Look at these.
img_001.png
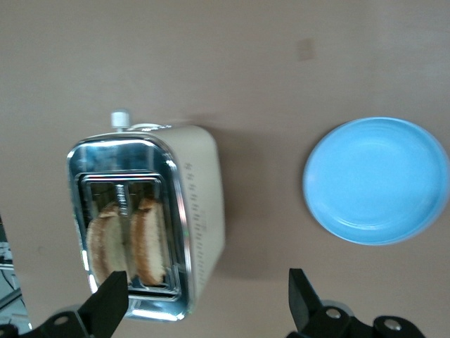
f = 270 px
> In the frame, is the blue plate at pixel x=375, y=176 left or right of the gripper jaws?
right
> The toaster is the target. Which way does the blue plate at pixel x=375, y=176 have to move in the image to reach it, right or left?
left
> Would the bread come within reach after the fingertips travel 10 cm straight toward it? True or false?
False
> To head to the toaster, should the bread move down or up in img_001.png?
up
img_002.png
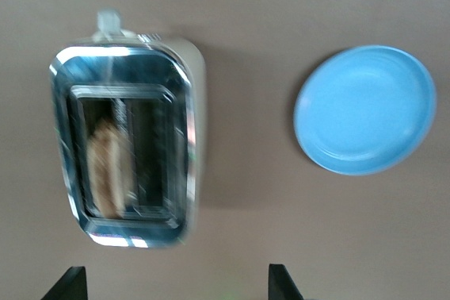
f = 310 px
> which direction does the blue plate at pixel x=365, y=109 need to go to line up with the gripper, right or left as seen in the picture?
left
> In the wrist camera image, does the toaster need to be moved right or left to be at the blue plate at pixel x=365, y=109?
right
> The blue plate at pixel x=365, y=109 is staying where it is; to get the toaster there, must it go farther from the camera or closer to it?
farther
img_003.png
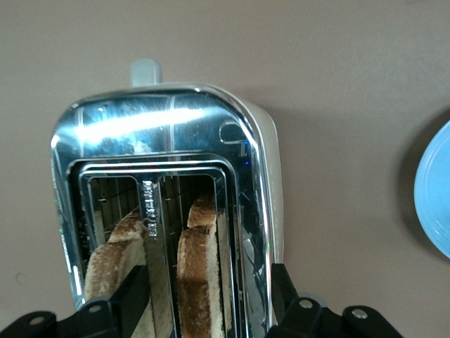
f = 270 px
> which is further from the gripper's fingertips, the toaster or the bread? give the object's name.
toaster
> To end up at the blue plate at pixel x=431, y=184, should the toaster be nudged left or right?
right
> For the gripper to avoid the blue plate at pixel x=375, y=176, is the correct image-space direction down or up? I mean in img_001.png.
down
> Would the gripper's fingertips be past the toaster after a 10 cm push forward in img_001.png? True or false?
False
